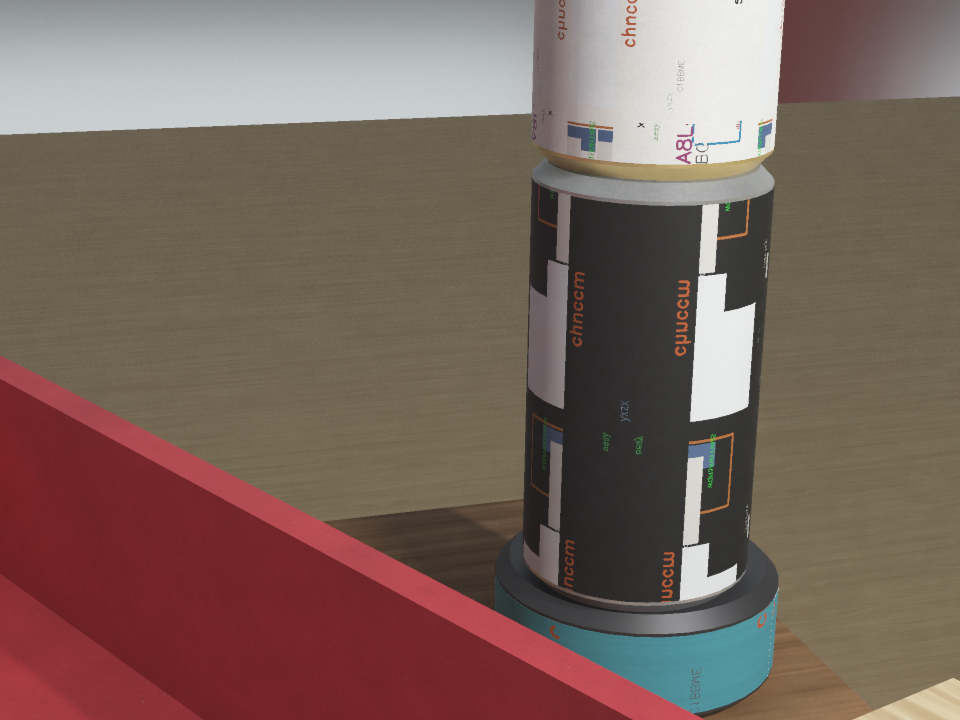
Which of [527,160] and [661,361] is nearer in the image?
[661,361]

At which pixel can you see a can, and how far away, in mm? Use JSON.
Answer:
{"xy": [643, 384], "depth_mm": 436}

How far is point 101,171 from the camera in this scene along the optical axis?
4.185 metres

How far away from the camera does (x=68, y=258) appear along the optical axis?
3.369 meters

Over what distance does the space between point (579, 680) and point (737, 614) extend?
0.439ft

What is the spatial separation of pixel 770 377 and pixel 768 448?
328 mm

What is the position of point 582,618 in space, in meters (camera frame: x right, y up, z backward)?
(0.029, -0.072, -0.463)

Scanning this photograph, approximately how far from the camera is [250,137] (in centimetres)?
465.4

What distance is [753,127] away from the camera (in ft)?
1.403

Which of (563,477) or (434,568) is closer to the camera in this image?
(563,477)

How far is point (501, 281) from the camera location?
325.2 centimetres

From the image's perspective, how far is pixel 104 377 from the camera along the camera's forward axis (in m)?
2.666

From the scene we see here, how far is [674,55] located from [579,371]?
0.287 ft

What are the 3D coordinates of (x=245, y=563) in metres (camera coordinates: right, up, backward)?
(-0.061, -0.053, -0.430)

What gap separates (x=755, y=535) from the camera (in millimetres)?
2115

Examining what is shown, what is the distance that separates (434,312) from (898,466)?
3.281 feet

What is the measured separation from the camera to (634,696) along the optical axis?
338mm

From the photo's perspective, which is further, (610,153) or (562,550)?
(562,550)
